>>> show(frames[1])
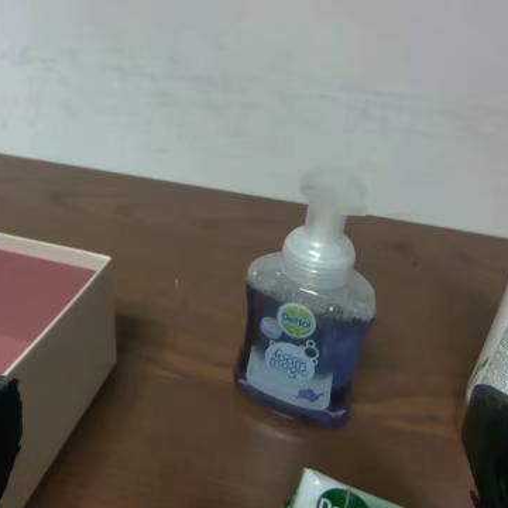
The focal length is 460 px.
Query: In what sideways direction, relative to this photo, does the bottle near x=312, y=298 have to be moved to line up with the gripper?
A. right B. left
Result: B
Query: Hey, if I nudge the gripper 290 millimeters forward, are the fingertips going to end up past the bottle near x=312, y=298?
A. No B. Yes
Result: B
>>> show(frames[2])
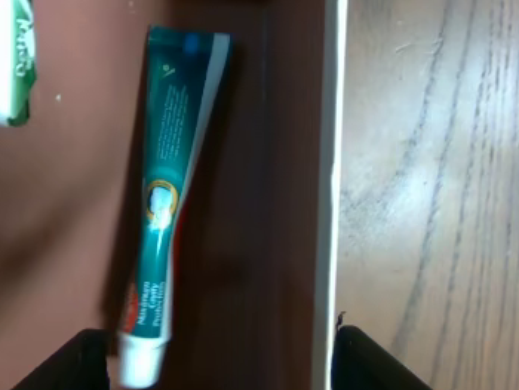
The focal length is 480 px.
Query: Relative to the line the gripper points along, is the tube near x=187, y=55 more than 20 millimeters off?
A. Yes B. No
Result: A
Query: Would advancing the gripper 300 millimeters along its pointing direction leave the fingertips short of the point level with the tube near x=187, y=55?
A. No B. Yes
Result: A
